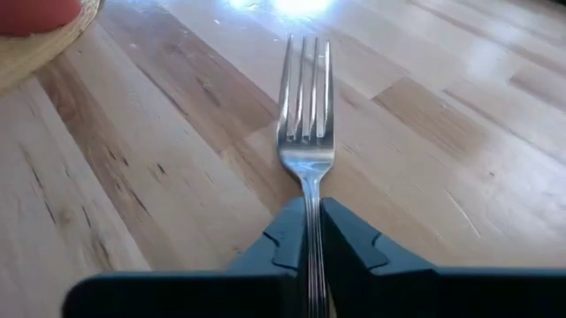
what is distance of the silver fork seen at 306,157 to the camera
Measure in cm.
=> About 12.1 centimetres
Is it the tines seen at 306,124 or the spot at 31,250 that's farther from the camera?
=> The tines seen at 306,124
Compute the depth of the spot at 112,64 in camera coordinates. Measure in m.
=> About 0.151 metres
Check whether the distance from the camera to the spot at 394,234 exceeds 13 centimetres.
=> Nope
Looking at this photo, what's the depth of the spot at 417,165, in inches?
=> About 5.0 inches
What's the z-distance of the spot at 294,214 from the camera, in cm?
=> About 8.8 centimetres
